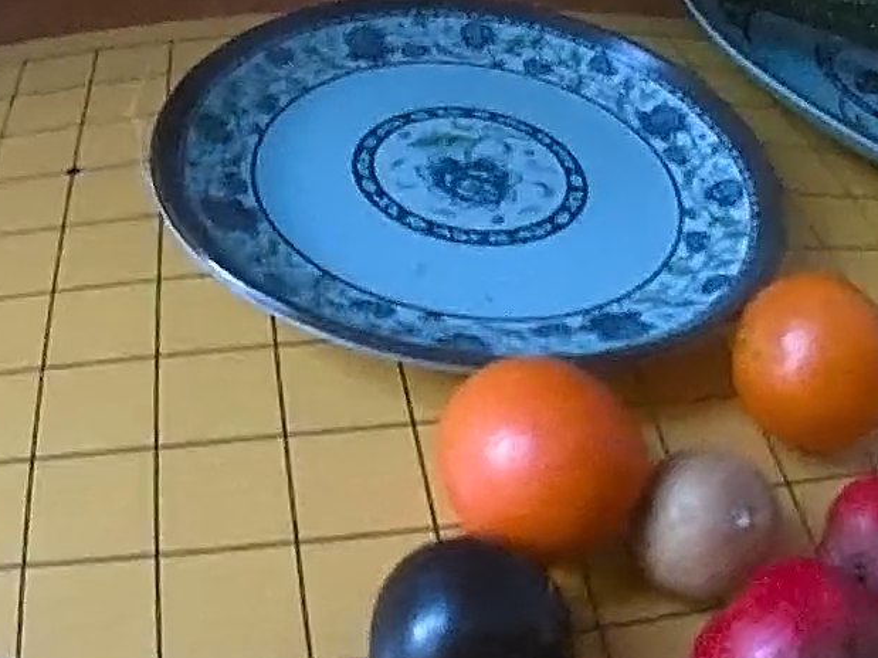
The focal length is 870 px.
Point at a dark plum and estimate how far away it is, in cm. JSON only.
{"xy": [468, 631], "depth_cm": 11.0}
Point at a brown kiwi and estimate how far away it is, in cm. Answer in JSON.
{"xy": [708, 522], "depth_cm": 12.3}
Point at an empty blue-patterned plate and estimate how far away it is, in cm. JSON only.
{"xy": [221, 185], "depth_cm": 19.0}
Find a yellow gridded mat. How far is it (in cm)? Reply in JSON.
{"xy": [108, 498], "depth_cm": 14.9}
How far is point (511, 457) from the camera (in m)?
0.124
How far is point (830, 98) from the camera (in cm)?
23.5
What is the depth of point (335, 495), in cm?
15.0
